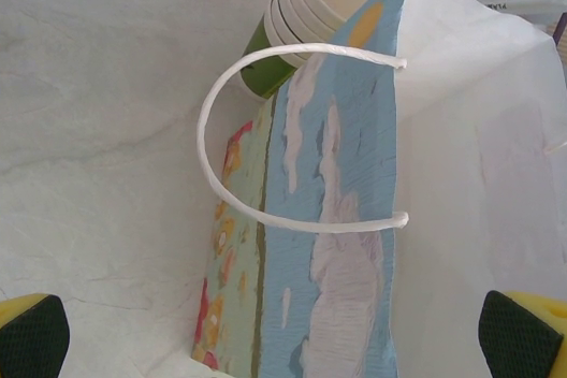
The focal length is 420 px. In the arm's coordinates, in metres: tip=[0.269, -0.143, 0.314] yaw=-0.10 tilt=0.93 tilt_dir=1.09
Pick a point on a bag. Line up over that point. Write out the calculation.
Bag: pixel (295, 318)
Where the gripper would land: (107, 325)
Error right in the image ~ 0.067 m
Error up in the image ~ 0.003 m
Image right, in the arm's axes = (cos(yaw), sin(yaw)) = (cos(-0.10), sin(-0.10)) = (0.995, -0.100)
Image up, in the arm's axes = (-sin(yaw), cos(yaw)) = (0.100, 0.995)
Move = error right * image right + error up * image up = 0.067 * (0.995, -0.100) + 0.003 * (0.100, 0.995) = (0.067, -0.004) m
Goal = tip + move = (0.269, -0.143) + (0.067, -0.004) = (0.336, -0.147) m
Distance to move = sqrt(0.067**2 + (-0.004)**2) = 0.067 m
Lined up already (within 0.02 m)? 0.067 >= 0.02, so no
